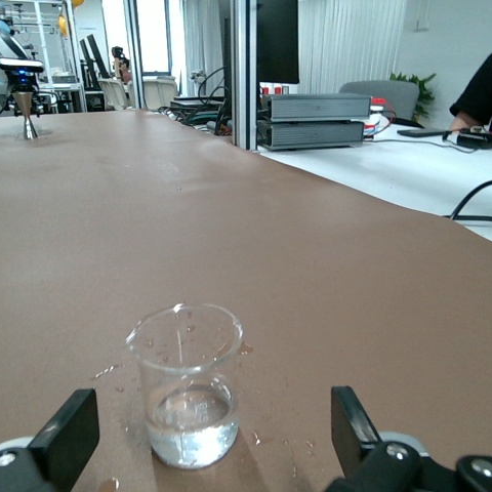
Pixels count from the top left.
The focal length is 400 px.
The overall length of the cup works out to 92mm.
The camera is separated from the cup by 227mm.
